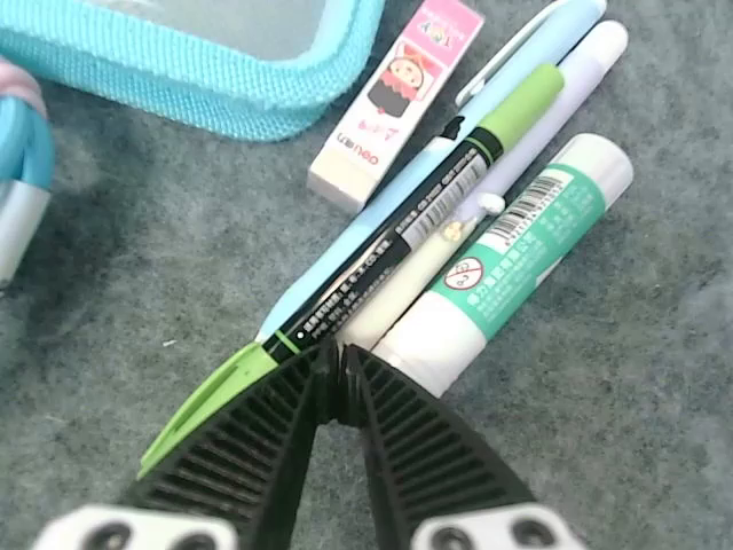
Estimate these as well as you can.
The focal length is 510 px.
(1) Distance, the pens at pixel (430, 211) to pixel (323, 117)? Tell me briefly.
Solution: Around 40 millimeters, point to point.
(2) Distance, pixel (400, 52) to pixel (489, 394)? Tell me briefly.
Solution: Around 90 millimeters, point to point.
(3) Distance, pixel (624, 26) to pixel (503, 507)? Tell me briefly.
Solution: Around 142 millimeters, point to point.
(4) Distance, pixel (520, 132) to pixel (716, 160)? Tell me briefly.
Solution: Around 68 millimeters, point to point.
(5) Ranking the pens at pixel (430, 211) and pixel (503, 507) by distance from the camera, which comes out farther? Tell me briefly.
Solution: The pens at pixel (430, 211), it's more distant.
(6) What's the distance from my viewpoint to pixel (520, 132)? Tell me briefly.
Solution: Maybe 129 millimeters.
(7) quick q: pixel (400, 52) farther from cam than pixel (716, 160)? (yes/no)
Solution: No.
(8) Depth to pixel (489, 394), please. Tell me briefly.
Solution: Depth: 137 millimeters.
